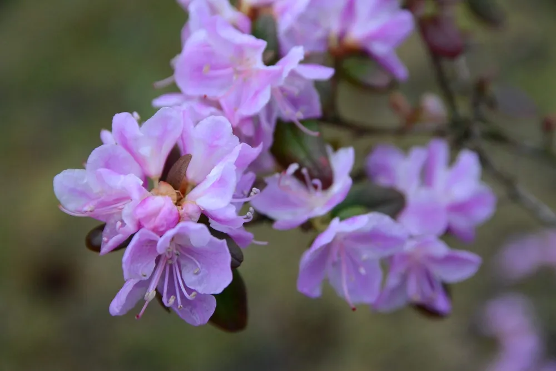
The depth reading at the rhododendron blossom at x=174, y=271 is 219mm.
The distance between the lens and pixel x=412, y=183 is 296mm.
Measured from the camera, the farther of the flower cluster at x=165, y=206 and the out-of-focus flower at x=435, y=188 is the out-of-focus flower.
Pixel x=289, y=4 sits 251mm from the camera.
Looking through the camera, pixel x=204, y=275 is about 215mm away.
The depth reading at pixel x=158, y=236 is 206mm.
